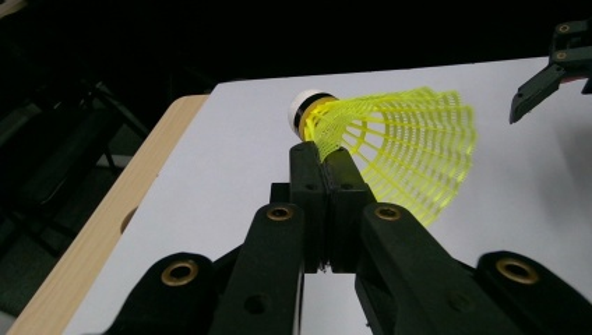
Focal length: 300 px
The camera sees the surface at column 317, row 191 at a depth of 81 mm.
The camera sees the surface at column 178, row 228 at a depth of 332 mm.
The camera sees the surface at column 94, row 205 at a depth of 1390 mm.
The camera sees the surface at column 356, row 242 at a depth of 83 mm.
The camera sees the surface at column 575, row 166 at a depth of 265 mm.
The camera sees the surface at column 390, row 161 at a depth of 138 mm.
